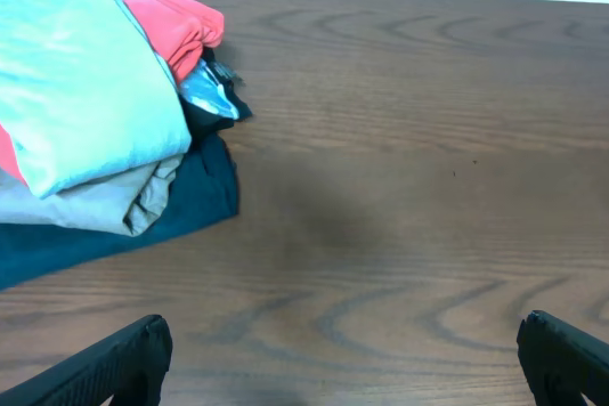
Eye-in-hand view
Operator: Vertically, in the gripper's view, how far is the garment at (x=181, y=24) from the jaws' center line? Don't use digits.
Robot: Up by three inches
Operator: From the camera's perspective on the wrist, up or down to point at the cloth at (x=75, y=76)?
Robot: Up
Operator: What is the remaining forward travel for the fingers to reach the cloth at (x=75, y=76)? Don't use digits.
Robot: Ten inches
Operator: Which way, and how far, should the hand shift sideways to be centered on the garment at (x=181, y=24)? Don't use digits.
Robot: Left by seven inches
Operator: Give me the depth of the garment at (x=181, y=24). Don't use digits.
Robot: Sixteen inches
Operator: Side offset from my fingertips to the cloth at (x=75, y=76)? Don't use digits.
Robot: Left by nine inches
